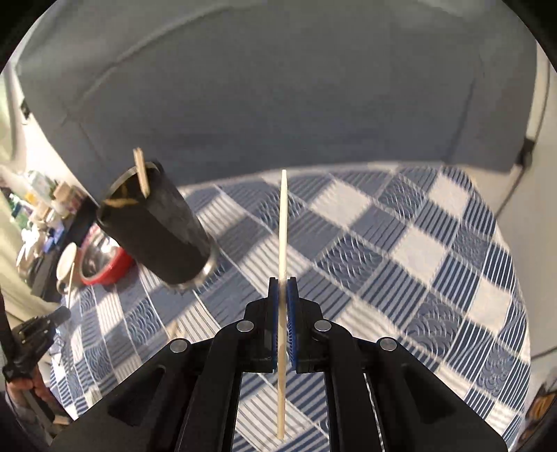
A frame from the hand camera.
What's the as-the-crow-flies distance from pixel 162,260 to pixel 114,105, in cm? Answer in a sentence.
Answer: Pixel 162,260 and pixel 114,105 are 30.9cm apart.
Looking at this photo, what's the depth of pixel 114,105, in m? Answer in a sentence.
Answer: The z-distance from the camera to pixel 114,105 is 0.251m.
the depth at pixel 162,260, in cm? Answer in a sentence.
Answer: From the lens, pixel 162,260 is about 23.8cm away.
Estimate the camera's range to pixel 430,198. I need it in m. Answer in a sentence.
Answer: Relative to the camera, pixel 430,198 sits at a depth of 0.297m.
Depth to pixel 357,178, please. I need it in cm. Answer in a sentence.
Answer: The z-distance from the camera to pixel 357,178 is 35.1cm.
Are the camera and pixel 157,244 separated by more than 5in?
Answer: yes
